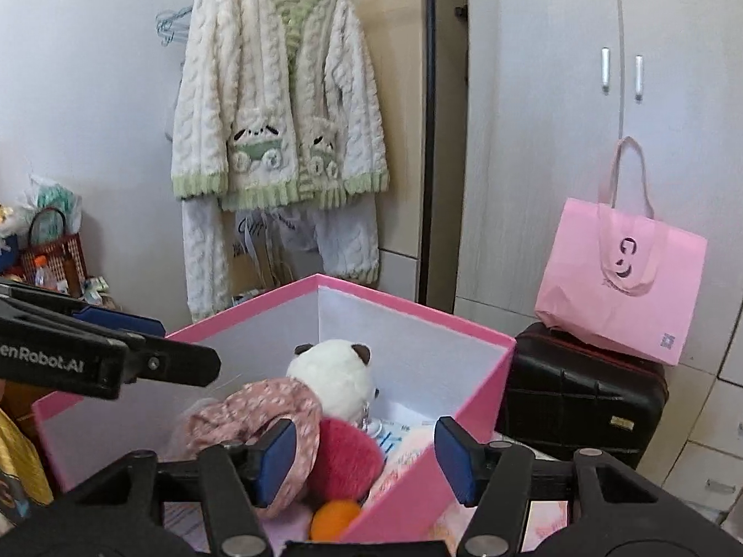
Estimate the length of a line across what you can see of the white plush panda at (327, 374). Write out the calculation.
Real span: about 7.1 cm
Edge pixels: (290, 361), (376, 391)
Span in pixels = sqrt((376 - 290)^2 + (391 - 361)^2) = 91 px
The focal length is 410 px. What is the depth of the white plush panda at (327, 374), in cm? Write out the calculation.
Distance = focal length * real span / span in pixels = 410 * 7.1 / 91 = 32.0 cm
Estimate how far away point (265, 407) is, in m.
0.244
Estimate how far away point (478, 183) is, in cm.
88.5
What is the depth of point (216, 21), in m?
0.665
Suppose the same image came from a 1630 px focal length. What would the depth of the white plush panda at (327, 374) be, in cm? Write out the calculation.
Distance = focal length * real span / span in pixels = 1630 * 7.1 / 91 = 127.2 cm
